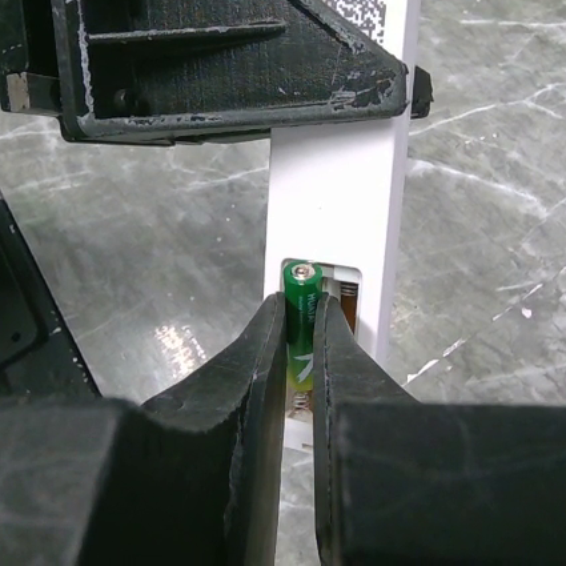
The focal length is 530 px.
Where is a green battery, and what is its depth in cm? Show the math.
Pixel: (304, 276)
Edges: (303, 261), (303, 390)
Size in the image = 390 - 261 = 129 px
Actual size ≈ 3.6 cm
Depth = focal length · actual size / size in the image = 530 · 3.6 / 129 = 14.8 cm
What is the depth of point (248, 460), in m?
0.067
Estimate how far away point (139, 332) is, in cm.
34.8
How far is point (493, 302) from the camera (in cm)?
33.6
